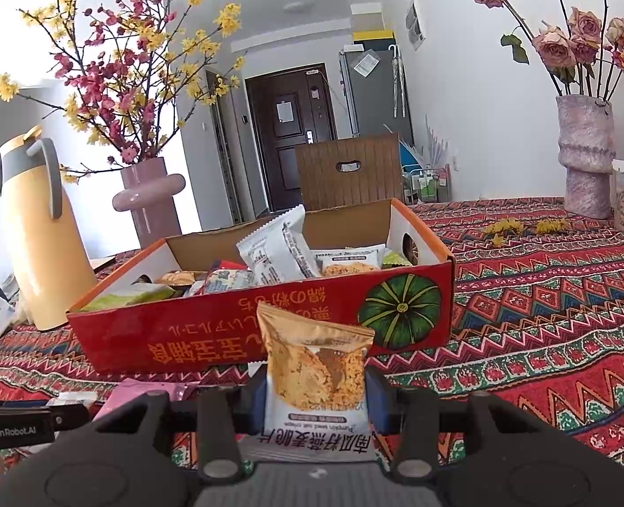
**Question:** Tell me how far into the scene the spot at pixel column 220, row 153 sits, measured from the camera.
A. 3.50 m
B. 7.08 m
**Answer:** A

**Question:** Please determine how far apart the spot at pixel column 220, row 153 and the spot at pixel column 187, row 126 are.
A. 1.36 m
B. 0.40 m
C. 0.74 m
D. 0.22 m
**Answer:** C

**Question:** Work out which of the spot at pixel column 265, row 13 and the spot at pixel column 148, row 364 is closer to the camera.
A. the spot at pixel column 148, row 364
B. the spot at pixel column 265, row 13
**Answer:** A

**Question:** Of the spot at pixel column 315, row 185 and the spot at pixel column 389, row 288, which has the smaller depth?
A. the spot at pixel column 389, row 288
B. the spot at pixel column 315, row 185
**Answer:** A

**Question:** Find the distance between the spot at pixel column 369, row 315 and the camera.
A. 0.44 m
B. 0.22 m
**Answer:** B

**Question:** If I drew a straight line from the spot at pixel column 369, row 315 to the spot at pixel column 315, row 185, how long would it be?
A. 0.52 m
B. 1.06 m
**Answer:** B

